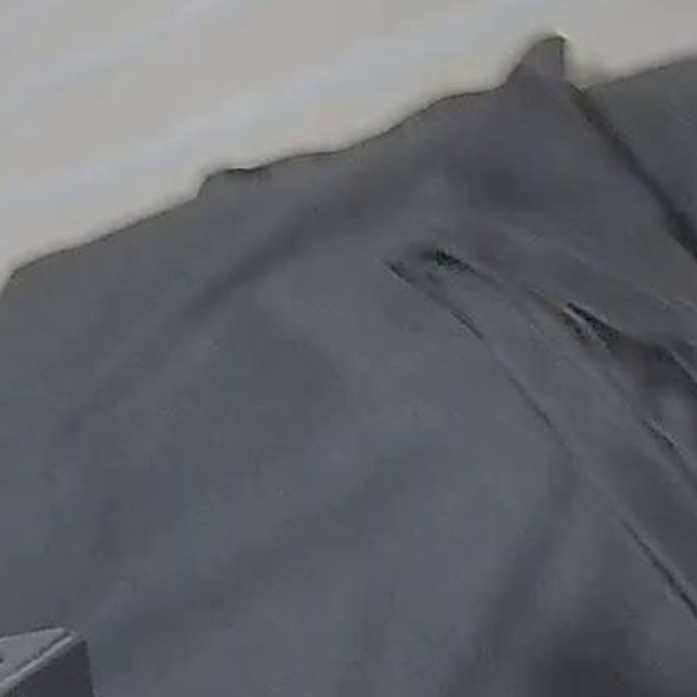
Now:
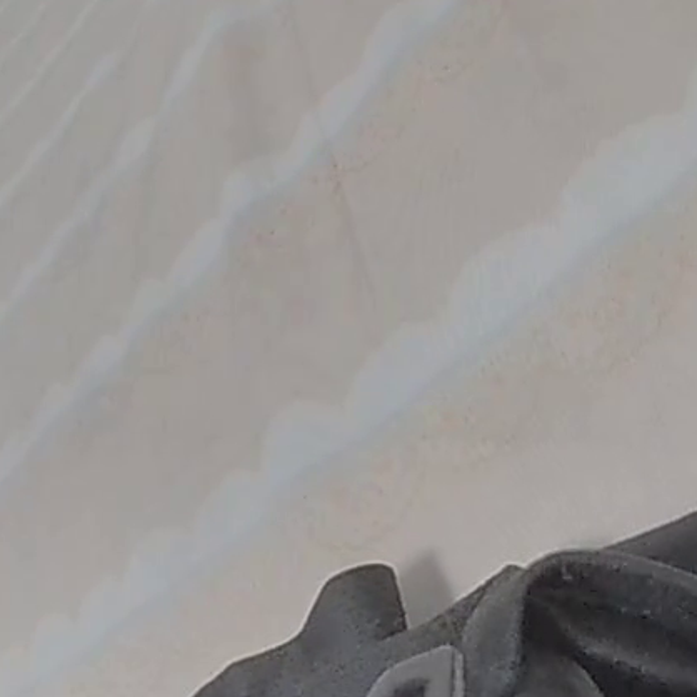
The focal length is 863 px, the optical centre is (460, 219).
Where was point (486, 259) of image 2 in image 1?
out of view
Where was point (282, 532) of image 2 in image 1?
[492, 39]
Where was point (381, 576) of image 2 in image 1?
[564, 55]
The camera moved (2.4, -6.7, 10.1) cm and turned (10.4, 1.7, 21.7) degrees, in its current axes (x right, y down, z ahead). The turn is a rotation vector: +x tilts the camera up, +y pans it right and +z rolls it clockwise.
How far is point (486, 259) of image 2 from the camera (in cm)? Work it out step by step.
Same point in image 1: out of view, so can't triangulate
Depth: about 15.7 cm
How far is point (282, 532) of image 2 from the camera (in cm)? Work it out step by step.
Same point in image 1: (492, 39)
Lens distortion: too large to triangulate
Depth: about 16.4 cm
